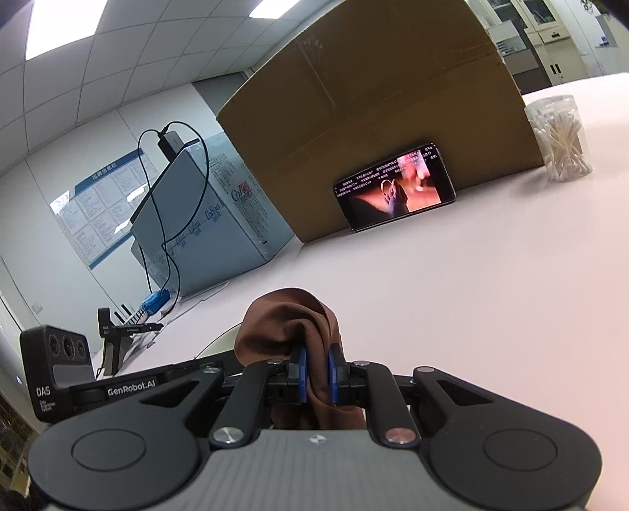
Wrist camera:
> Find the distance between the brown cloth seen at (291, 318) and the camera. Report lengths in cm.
I'd estimate 12.8cm.
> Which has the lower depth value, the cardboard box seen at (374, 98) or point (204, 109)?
The cardboard box seen at (374, 98), by the look of it.
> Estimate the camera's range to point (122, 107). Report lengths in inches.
That's 95.4in.
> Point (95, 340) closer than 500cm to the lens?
Yes.
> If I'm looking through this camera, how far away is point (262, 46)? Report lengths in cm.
Estimated at 321.2cm.
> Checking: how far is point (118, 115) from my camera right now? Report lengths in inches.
Roughly 94.5in.
